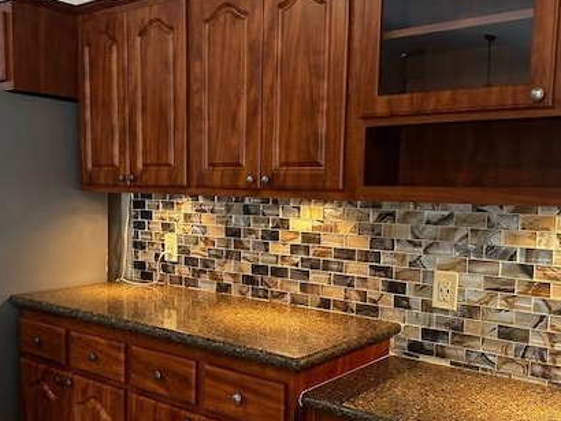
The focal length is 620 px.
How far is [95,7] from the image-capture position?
2.67m

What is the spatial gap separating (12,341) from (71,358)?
0.39 m

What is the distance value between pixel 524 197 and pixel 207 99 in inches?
46.8

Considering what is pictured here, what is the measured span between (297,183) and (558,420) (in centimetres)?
104

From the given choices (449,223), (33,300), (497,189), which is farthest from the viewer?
(33,300)

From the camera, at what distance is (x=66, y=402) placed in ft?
7.90

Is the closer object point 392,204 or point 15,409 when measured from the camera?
point 392,204

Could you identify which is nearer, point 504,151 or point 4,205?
point 504,151

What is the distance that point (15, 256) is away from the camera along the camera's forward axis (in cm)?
259

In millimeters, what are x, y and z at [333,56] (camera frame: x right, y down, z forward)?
(164, -481, 1991)

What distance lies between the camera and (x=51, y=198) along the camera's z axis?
274 centimetres

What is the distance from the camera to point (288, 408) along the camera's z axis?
1.75 metres

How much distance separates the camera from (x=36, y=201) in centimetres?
267

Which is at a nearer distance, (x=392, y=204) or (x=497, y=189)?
(x=497, y=189)

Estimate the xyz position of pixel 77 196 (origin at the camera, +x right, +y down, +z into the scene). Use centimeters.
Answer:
(-94, -7, 286)

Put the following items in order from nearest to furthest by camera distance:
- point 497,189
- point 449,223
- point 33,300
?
1. point 497,189
2. point 449,223
3. point 33,300

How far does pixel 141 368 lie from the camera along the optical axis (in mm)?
2139

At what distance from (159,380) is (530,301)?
1.23 m

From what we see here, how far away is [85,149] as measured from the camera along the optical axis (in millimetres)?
2787

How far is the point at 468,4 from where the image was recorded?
175 centimetres

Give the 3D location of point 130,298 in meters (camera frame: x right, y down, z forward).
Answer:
(-0.63, 0.37, 2.58)

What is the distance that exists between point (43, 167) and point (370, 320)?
5.09 feet

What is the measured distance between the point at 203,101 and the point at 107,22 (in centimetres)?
65
